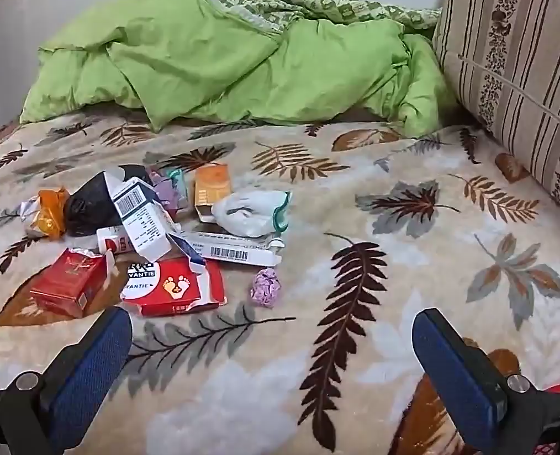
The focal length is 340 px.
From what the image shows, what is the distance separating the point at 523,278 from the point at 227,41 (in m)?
0.705

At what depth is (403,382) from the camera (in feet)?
0.765

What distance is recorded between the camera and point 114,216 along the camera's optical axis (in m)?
0.376

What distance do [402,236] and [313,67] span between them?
48.1 cm

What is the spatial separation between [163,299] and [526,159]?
65.7 cm

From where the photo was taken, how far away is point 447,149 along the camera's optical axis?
60.5 centimetres

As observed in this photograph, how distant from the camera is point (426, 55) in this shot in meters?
0.679

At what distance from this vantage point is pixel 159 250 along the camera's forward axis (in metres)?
0.296

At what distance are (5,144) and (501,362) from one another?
0.977 meters

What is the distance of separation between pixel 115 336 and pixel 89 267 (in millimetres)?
243

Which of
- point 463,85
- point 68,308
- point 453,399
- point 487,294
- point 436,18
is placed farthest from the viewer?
point 436,18

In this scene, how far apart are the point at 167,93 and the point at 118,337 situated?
2.118 ft

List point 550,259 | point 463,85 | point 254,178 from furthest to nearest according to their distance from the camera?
point 463,85 > point 254,178 > point 550,259

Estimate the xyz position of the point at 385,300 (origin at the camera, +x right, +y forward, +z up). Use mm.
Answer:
(99, 302, -69)

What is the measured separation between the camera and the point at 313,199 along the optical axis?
45.4cm

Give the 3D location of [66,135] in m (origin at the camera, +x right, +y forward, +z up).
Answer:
(-0.470, 0.620, 0.198)

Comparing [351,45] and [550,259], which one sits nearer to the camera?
[550,259]

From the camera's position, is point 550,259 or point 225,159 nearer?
point 550,259

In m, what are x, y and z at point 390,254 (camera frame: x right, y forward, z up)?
(0.122, 0.361, -0.030)

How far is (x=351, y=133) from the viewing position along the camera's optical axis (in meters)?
0.680

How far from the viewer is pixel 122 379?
0.737ft

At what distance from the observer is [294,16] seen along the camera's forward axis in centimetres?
73.1

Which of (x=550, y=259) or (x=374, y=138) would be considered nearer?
(x=550, y=259)
